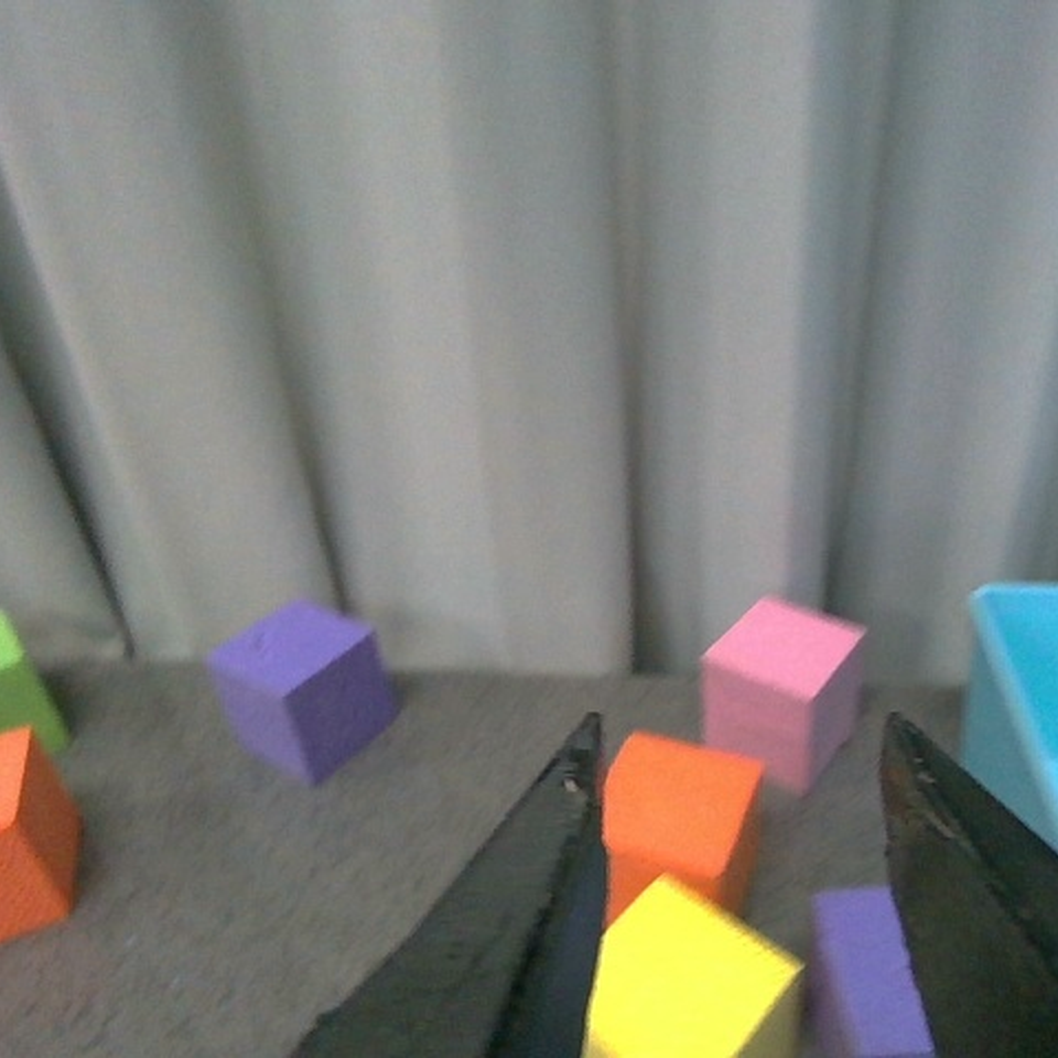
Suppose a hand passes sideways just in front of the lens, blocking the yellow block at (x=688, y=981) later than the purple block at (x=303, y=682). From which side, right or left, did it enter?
left
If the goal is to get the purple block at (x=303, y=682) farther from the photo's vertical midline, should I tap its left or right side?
right
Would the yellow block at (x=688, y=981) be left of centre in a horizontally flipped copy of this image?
yes
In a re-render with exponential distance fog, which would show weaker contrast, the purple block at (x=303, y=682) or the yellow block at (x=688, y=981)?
the purple block
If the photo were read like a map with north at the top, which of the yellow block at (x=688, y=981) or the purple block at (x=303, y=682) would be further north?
the purple block
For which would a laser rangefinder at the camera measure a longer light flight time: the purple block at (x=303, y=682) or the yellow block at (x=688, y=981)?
the purple block
